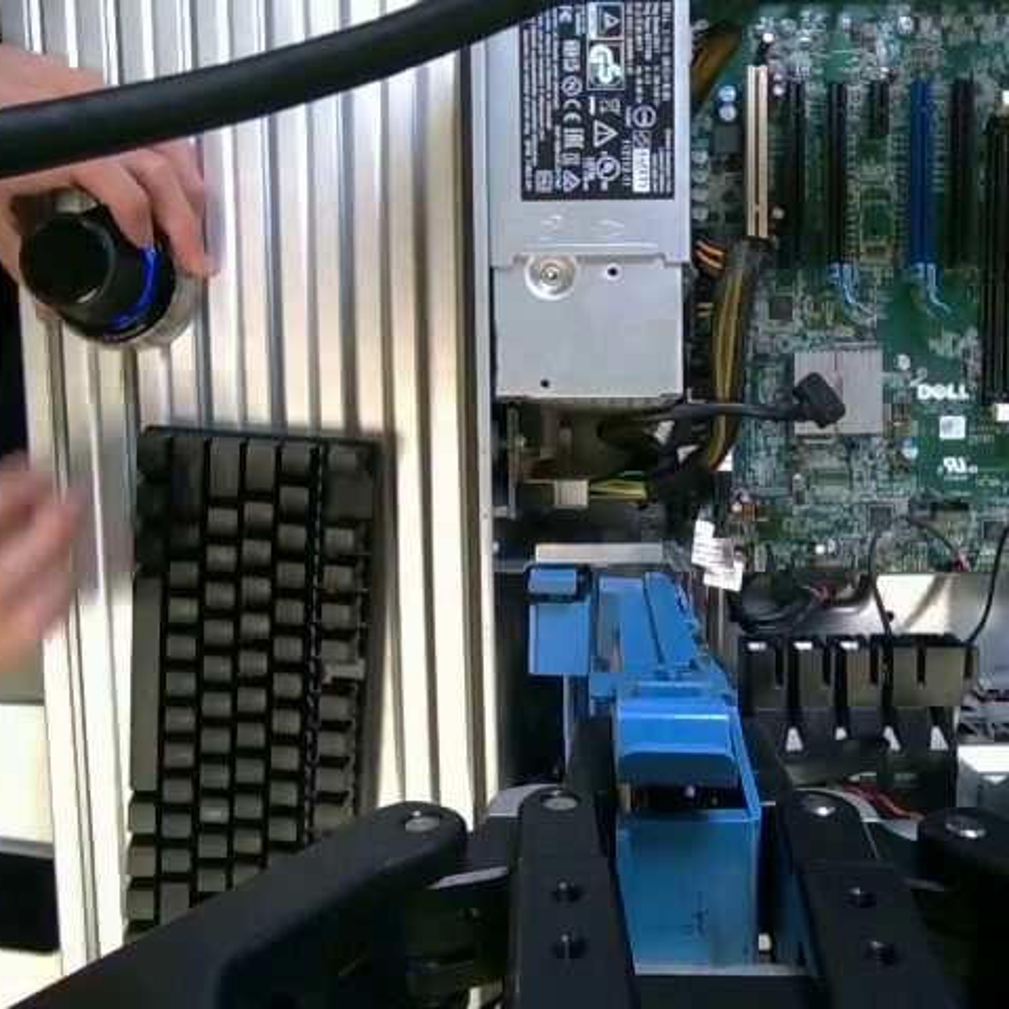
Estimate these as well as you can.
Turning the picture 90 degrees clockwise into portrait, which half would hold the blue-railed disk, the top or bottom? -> Bottom.
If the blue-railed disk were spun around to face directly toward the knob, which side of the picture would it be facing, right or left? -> Left.
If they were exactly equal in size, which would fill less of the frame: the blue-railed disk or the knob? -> The knob.
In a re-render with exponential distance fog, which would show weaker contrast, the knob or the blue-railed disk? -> The knob.
